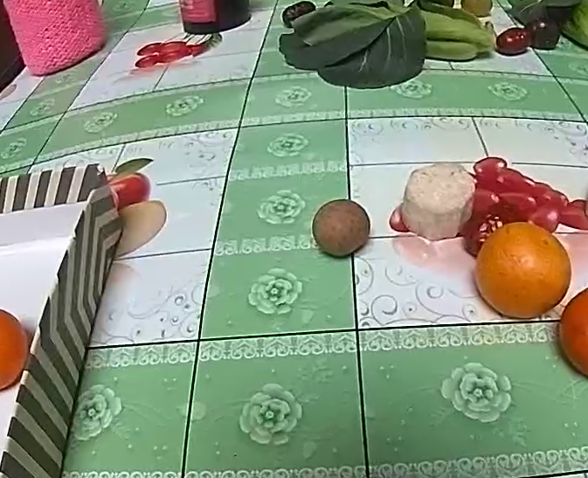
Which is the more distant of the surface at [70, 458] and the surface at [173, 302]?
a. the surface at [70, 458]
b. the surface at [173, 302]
b
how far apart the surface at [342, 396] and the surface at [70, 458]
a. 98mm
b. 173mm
a
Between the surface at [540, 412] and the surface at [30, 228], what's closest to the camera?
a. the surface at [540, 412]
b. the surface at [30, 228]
a
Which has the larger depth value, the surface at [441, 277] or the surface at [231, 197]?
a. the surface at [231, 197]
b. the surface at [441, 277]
a
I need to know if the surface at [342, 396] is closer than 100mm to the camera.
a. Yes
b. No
b
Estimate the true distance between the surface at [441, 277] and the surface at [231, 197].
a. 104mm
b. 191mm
a
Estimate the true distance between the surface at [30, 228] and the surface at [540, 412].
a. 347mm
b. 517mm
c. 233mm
c
